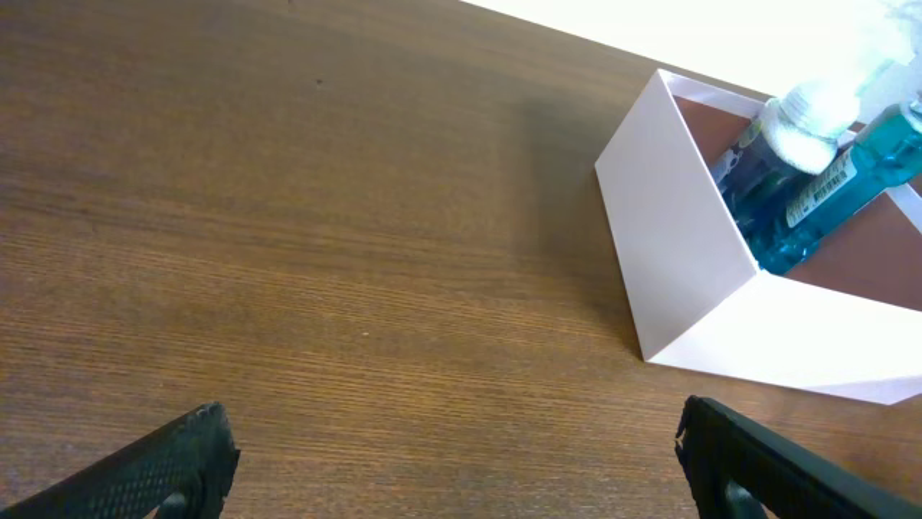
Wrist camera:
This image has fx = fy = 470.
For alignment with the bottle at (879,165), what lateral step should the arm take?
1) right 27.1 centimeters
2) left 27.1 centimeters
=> 1
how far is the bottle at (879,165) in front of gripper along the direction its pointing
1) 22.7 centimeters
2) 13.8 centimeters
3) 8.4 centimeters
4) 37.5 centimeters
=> 1
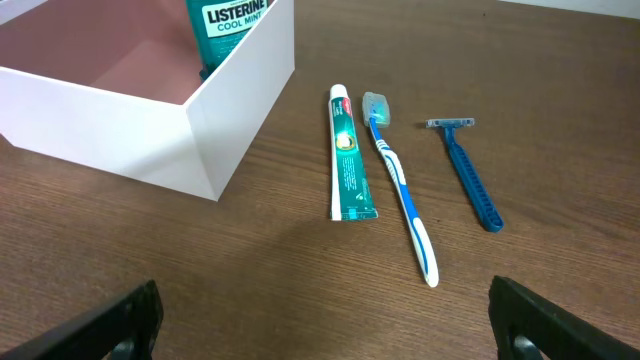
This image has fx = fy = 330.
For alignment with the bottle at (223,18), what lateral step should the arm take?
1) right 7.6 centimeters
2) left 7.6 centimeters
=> 2
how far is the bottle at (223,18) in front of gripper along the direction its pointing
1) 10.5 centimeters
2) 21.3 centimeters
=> 2
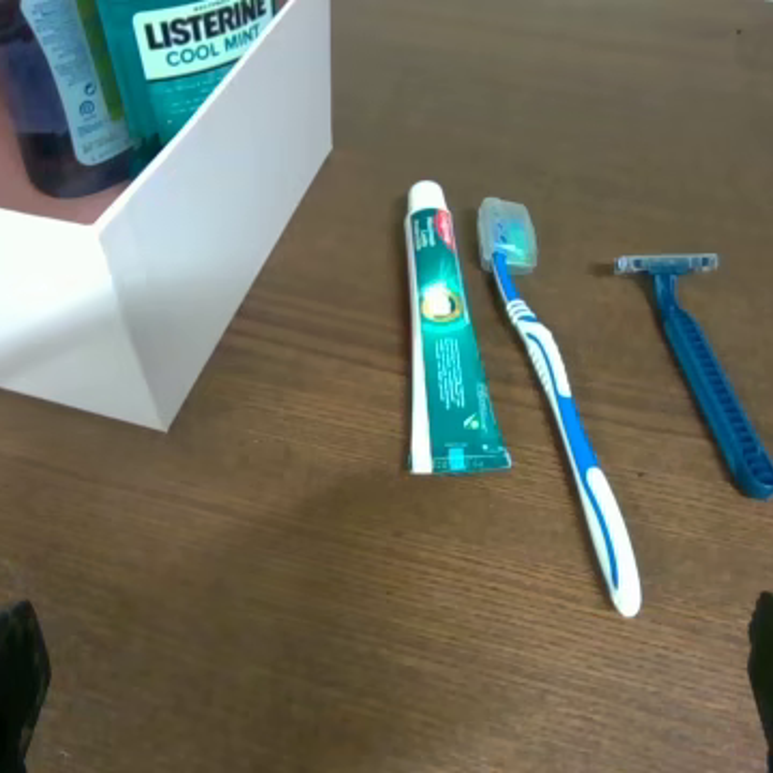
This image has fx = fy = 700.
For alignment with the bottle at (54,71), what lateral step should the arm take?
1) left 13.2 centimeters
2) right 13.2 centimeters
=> 1
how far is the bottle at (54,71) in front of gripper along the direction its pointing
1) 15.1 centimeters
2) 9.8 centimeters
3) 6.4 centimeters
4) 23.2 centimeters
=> 4
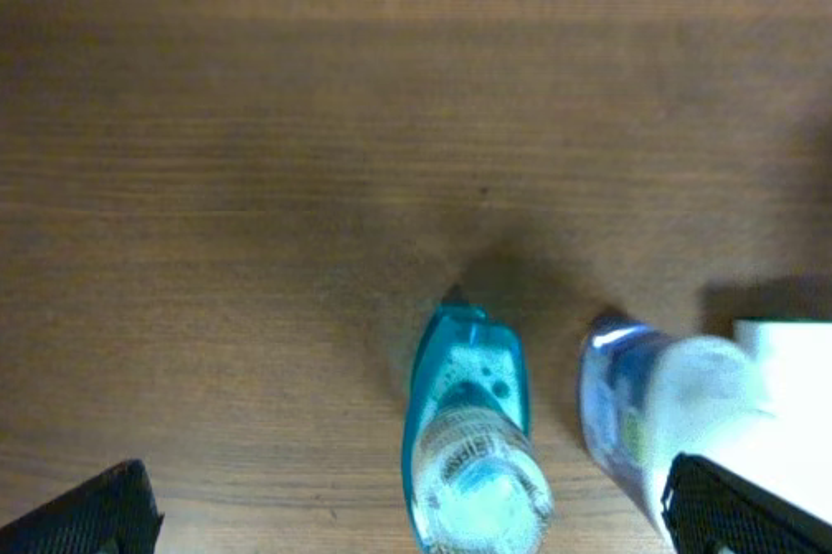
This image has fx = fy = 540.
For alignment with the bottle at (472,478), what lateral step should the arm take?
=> right 1.8 centimeters
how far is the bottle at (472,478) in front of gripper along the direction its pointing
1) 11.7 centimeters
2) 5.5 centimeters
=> 2
